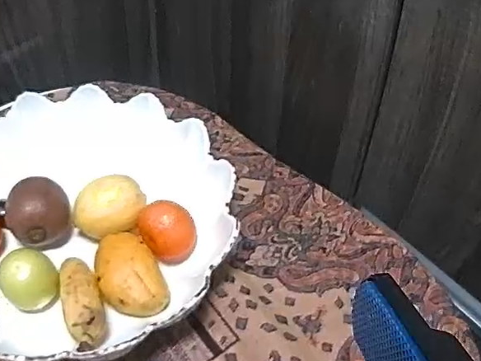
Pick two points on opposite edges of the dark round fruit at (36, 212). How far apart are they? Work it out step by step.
True size ≈ 5.5 cm
Edge pixels: (5, 212), (70, 212)
Size in the image = 70 - 5 = 65 px
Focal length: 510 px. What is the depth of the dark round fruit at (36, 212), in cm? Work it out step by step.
Distance from the camera = focal length * true size / size in the image = 510 * 5.5 / 65 = 43.2 cm
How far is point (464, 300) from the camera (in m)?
0.422
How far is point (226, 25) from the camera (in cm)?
58.3
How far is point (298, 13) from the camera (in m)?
0.475
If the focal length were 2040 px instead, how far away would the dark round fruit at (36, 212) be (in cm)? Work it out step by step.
Distance from the camera = focal length * true size / size in the image = 2040 * 5.5 / 65 = 172.6 cm
